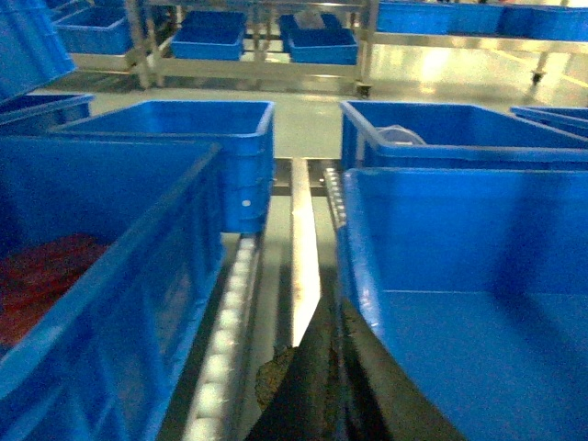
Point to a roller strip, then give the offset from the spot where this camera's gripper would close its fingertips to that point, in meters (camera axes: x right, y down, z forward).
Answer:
(231, 303), offset (-0.098, 0.071, 0.365)

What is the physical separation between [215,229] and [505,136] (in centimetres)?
64.9

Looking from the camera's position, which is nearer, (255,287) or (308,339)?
(308,339)

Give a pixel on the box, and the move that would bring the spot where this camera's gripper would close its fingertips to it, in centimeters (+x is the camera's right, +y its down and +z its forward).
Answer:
(459, 276), offset (18.5, 3.6, 36.0)

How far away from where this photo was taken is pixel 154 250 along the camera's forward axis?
0.954 ft

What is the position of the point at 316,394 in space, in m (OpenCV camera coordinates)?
(0.002, 0.031, 0.070)

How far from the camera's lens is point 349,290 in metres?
0.25

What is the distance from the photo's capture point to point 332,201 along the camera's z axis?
84.1 centimetres

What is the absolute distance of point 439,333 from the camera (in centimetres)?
41.1

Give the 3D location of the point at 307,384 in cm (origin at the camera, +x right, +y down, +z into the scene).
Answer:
(0.1, 3.0, 7.1)

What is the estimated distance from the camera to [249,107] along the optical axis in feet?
3.03

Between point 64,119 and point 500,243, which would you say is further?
point 64,119

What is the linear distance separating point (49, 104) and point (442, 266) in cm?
81.2

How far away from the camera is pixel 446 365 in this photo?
1.240 feet

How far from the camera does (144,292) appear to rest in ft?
0.89

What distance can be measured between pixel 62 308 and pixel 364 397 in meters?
0.17

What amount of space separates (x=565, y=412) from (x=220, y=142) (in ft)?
1.65

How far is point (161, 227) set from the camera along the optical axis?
0.30 meters

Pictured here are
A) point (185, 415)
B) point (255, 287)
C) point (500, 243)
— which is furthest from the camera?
point (255, 287)
